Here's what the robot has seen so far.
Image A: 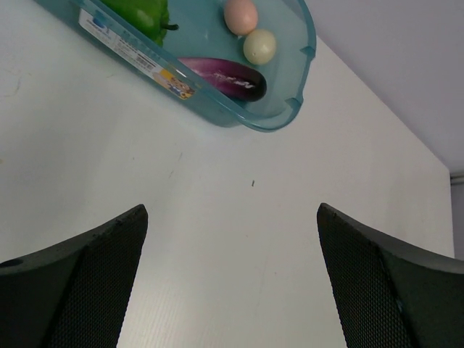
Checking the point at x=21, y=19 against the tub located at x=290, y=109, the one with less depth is the point at x=21, y=19.
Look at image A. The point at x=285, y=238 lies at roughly 40.3 centimetres from the camera.
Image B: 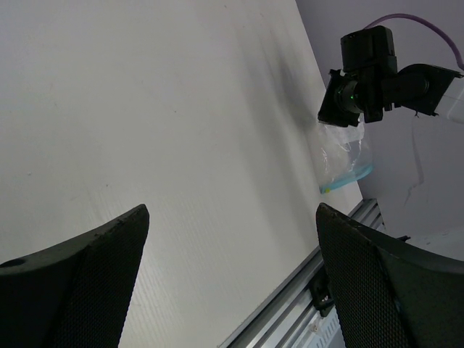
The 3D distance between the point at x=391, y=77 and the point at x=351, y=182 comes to 34.1 centimetres.
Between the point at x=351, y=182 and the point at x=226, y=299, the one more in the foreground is the point at x=226, y=299.
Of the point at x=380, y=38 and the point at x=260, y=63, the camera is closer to the point at x=380, y=38.
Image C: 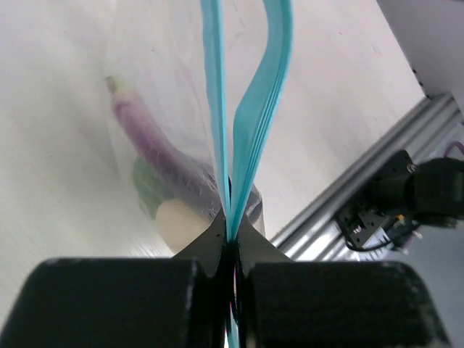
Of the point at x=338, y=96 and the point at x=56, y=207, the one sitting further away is the point at x=338, y=96.
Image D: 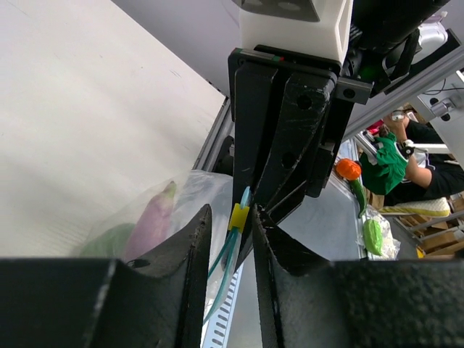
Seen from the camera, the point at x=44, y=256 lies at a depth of 32.1 centimetres.
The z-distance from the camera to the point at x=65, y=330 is 3.0 centimetres.
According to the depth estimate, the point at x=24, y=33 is 44.4 centimetres from the camera.
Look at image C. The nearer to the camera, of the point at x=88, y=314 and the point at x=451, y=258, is the point at x=88, y=314.
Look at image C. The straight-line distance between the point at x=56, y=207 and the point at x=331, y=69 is 43.9 centimetres.
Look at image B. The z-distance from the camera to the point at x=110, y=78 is 32.9 centimetres.
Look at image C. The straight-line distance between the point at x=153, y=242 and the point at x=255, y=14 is 35.0 centimetres.
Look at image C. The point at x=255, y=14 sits 41.6 centimetres from the camera.
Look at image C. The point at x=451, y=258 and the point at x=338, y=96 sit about 38.5 centimetres from each other.
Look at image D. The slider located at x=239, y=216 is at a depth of 16.9 centimetres.
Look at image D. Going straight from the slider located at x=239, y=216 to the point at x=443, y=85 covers 100.2 centimetres.
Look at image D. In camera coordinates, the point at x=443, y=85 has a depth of 87.0 centimetres.
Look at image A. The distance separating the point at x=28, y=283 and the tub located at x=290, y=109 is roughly 32.8 centimetres.
